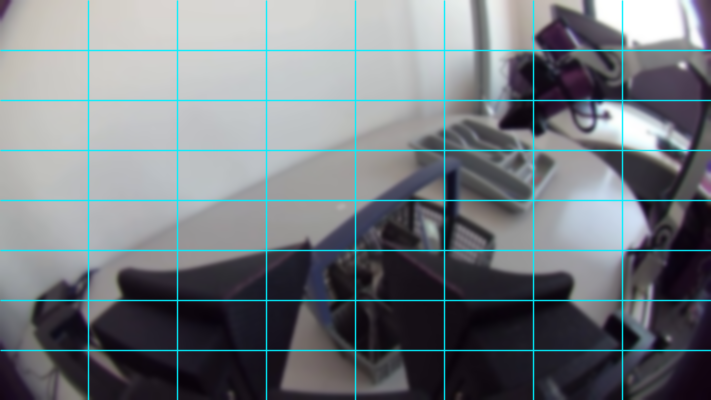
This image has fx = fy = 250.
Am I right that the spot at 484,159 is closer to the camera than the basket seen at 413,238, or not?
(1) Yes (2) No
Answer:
2
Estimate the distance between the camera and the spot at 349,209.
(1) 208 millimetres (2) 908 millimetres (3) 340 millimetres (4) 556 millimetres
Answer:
4
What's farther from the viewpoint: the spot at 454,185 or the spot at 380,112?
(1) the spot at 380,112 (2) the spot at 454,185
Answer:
1
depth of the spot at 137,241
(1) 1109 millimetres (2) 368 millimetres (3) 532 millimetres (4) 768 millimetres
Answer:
3
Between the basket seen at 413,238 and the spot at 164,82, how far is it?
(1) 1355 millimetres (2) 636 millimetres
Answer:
2
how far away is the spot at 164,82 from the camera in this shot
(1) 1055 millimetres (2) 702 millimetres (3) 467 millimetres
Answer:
3
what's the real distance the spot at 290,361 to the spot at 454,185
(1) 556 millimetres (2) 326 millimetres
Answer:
2
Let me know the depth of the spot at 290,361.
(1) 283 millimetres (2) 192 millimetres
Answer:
1
